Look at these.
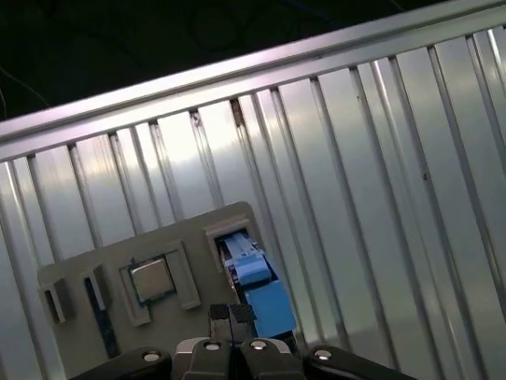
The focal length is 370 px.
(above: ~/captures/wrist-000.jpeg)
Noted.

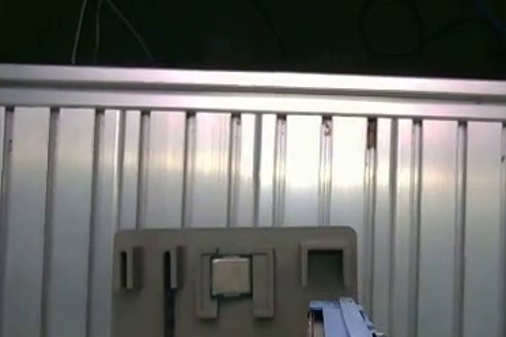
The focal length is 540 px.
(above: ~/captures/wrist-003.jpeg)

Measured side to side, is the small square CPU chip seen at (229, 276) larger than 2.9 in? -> no
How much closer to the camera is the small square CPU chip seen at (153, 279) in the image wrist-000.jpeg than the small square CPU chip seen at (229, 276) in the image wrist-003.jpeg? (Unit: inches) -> 4.8 in
